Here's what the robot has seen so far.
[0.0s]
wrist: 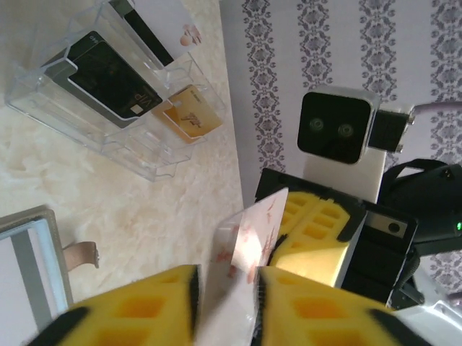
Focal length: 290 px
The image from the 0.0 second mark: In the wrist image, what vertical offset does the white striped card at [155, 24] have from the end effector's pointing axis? 3.2 in up.
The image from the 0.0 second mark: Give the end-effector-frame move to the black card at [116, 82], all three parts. 3.9 in to the left, then 1.4 in up, then 7.4 in forward.
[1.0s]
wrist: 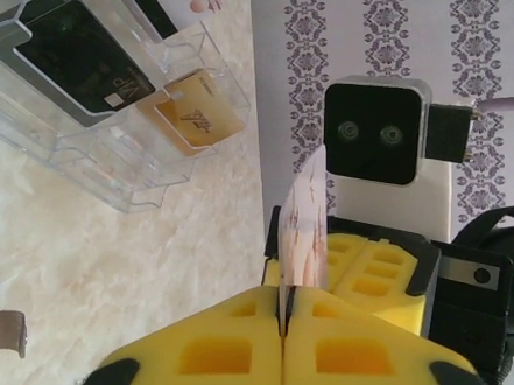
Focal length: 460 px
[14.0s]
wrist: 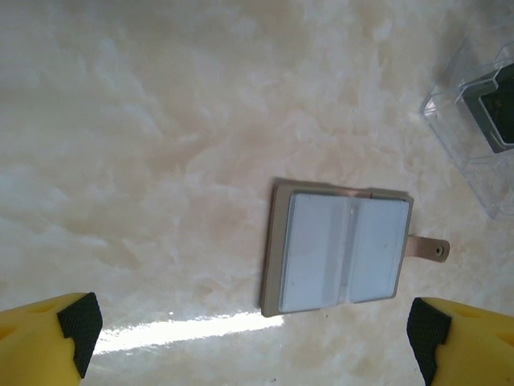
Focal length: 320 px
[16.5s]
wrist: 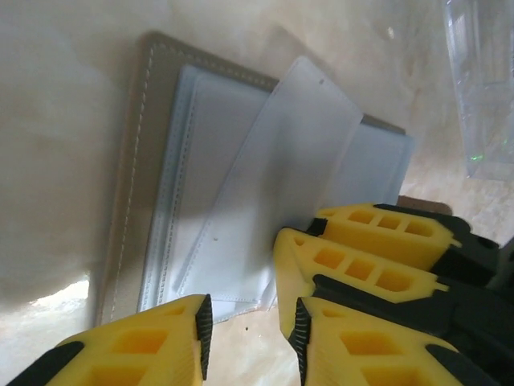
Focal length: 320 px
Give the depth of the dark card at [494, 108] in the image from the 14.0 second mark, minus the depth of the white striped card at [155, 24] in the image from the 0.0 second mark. 1.6 in.
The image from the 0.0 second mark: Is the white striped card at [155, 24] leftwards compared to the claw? Yes.
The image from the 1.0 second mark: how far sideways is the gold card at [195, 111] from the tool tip 2.6 in to the left.
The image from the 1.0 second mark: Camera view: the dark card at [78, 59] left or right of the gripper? Left.
